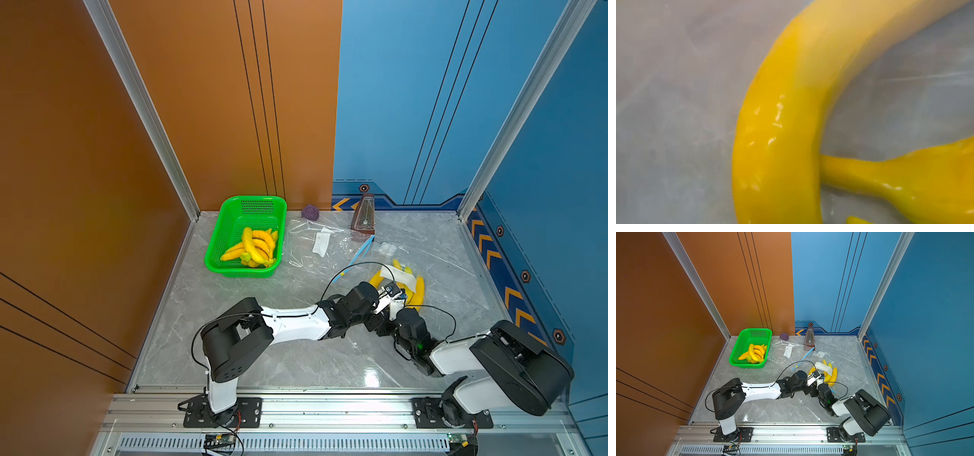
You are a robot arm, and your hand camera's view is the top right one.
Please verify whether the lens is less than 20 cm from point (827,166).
Yes
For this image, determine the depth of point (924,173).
11.3 cm
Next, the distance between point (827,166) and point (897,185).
2.7 cm
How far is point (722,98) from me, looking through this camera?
17.6 cm
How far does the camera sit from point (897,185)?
11.4 cm
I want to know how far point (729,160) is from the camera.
15.3 cm
